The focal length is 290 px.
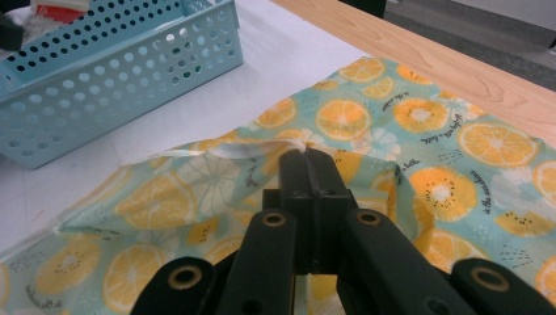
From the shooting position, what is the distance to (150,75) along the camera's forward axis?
29.9 cm

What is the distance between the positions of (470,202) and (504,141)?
63mm

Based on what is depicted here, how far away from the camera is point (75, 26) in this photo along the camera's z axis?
1.297 ft

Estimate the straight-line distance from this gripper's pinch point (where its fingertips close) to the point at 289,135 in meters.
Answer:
0.16

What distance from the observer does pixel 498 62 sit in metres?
1.20

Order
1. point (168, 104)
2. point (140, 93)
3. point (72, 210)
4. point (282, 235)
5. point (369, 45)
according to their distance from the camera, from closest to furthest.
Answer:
point (282, 235)
point (72, 210)
point (140, 93)
point (168, 104)
point (369, 45)

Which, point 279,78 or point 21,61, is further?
point 21,61

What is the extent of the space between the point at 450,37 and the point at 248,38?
1.36m

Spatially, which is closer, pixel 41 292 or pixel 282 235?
pixel 282 235

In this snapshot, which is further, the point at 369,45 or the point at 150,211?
the point at 369,45

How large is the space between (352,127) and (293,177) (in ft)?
0.63

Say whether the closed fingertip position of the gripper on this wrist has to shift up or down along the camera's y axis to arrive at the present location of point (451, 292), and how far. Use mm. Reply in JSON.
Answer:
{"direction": "down", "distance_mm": 17}

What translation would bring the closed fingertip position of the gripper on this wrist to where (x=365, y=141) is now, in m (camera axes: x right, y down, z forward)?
(0.070, -0.021, 0.145)

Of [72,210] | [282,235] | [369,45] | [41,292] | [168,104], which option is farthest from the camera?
[369,45]

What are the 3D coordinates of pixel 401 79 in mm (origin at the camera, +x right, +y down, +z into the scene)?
(127, -80, 290)

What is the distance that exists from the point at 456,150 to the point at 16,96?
14.60 inches

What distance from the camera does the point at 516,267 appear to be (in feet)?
0.59

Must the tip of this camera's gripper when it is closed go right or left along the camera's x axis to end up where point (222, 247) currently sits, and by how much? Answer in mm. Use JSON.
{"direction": "left", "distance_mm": 51}

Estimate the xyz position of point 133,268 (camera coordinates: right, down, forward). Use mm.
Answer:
(-111, 85, 217)

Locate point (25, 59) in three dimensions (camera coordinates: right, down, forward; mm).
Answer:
(-344, -133, 387)

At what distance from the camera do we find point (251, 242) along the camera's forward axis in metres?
0.06

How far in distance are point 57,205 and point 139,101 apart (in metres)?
0.13

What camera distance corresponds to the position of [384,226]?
0.222ft

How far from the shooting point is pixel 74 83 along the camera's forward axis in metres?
0.26

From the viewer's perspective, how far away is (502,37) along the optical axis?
50.75 inches

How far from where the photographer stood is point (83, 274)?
0.723 feet

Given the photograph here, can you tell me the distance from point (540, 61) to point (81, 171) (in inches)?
63.45
